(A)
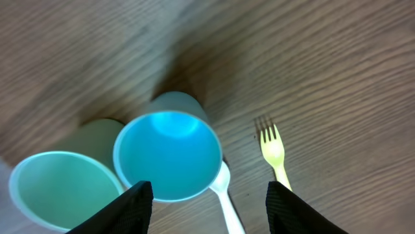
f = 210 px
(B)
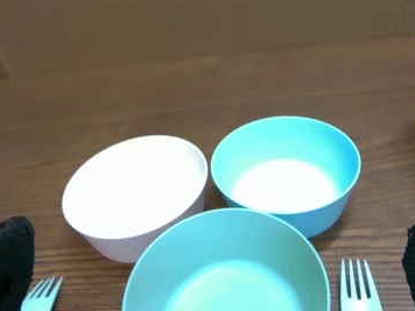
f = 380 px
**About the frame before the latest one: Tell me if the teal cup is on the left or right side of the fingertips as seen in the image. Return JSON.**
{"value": "left"}

